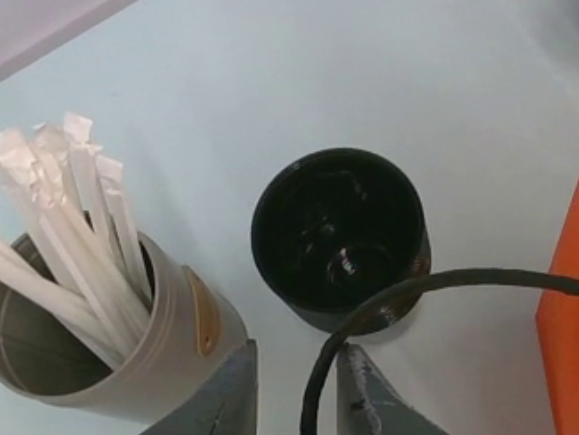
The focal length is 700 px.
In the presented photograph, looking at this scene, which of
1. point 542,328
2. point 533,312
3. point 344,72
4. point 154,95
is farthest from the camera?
point 154,95

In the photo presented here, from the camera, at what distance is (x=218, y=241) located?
0.527 metres

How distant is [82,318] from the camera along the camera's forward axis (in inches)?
15.73

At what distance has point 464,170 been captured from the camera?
0.499 m

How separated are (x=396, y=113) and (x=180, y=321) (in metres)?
0.248

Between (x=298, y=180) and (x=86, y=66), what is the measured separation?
1.087 ft

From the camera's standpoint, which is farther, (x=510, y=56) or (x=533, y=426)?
(x=510, y=56)

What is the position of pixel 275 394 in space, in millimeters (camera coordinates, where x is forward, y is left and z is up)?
(470, 10, -122)

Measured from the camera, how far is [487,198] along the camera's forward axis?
487mm

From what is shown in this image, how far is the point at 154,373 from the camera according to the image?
1.215 ft

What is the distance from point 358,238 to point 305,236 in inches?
1.54

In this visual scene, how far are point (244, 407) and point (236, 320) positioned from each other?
0.379 m

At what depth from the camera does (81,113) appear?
608 mm

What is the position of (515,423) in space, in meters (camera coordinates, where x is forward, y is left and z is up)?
(0.427, -0.143, -0.130)

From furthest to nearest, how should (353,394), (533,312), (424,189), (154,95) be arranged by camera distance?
(154,95) → (424,189) → (533,312) → (353,394)

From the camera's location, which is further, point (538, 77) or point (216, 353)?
point (538, 77)

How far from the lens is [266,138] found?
0.551 metres

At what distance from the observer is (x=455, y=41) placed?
541mm

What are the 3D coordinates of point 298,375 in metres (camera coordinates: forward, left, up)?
(0.472, -0.006, -0.109)

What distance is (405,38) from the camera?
554 millimetres

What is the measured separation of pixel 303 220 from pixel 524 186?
0.179 metres

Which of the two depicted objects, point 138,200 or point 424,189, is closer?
point 424,189

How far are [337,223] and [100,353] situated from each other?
0.166m
